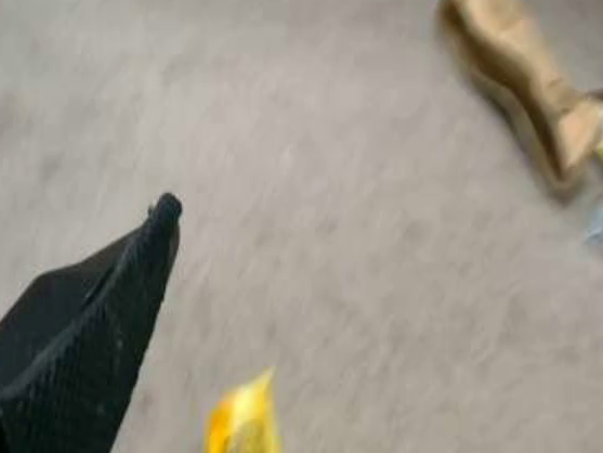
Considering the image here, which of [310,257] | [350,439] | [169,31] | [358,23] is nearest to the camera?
[350,439]

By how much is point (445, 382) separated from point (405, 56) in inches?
10.81

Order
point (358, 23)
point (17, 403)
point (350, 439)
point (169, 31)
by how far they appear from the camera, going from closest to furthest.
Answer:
1. point (17, 403)
2. point (350, 439)
3. point (169, 31)
4. point (358, 23)

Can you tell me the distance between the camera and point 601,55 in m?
0.69

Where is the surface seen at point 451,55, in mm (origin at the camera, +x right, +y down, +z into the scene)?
(155, -132, 534)

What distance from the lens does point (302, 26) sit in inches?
18.71

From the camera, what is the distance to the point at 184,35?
1.379ft

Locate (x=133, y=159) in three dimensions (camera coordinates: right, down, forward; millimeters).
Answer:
(-101, -30, 338)

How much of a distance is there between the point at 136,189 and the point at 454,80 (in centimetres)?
31.7

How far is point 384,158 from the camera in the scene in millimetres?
406

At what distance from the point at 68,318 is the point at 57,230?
8.92 inches

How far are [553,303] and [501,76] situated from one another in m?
0.19

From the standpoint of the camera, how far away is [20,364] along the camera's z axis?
82 mm

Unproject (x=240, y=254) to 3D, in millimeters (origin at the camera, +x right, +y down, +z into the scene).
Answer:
(-35, 12, 321)

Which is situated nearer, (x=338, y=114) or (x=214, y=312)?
(x=214, y=312)

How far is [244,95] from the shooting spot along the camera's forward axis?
15.74 inches

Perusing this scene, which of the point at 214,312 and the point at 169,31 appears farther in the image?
the point at 169,31

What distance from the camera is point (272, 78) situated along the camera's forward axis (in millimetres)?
421

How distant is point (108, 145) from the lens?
338mm

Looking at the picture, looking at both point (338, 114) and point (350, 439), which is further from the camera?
point (338, 114)

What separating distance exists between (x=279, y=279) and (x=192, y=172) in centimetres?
7.9

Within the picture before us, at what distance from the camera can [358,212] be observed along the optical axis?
1.199 feet

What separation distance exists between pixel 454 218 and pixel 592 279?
0.410 feet
